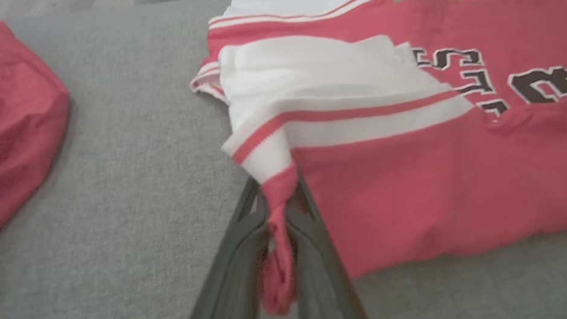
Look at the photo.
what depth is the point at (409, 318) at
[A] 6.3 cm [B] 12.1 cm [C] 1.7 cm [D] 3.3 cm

B

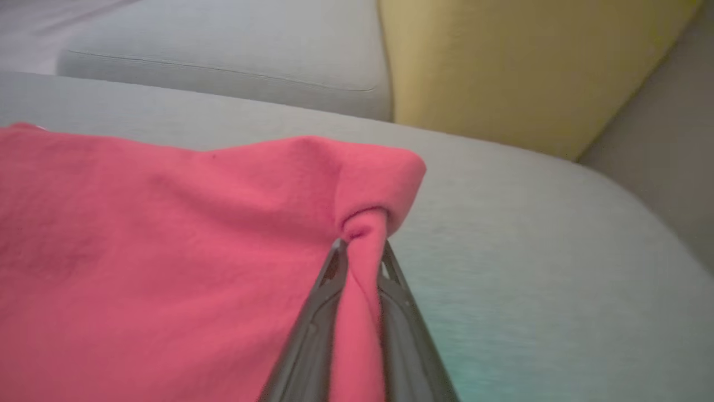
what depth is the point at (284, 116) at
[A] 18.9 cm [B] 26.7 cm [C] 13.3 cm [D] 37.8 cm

B

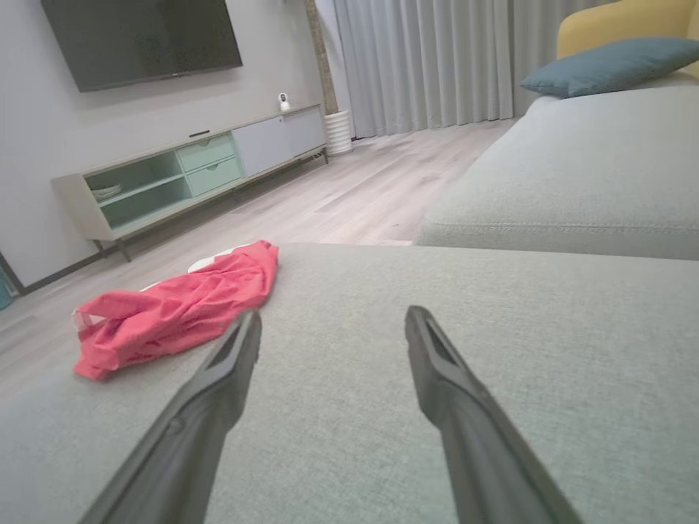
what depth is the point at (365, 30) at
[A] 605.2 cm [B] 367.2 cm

B

